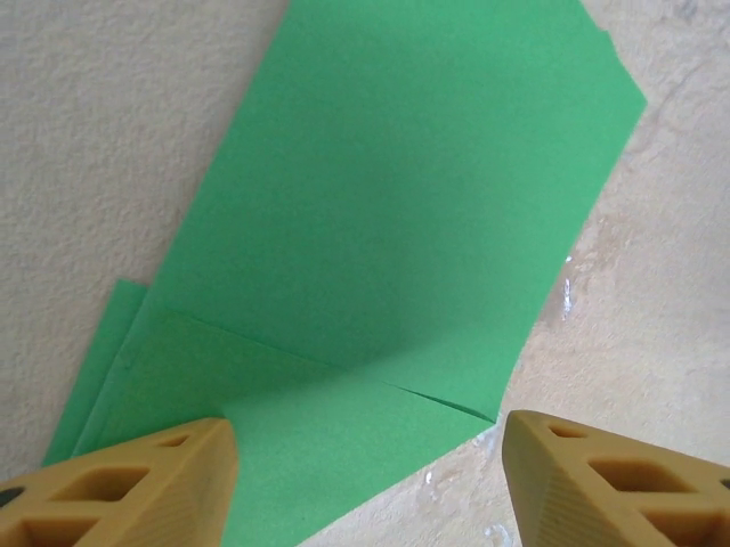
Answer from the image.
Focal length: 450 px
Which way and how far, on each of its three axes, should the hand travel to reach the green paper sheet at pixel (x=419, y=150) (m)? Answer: Right 0.012 meters; up 0.052 meters; forward 0.035 meters
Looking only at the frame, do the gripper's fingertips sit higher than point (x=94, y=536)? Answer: Yes
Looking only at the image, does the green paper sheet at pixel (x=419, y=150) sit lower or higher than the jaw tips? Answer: Higher
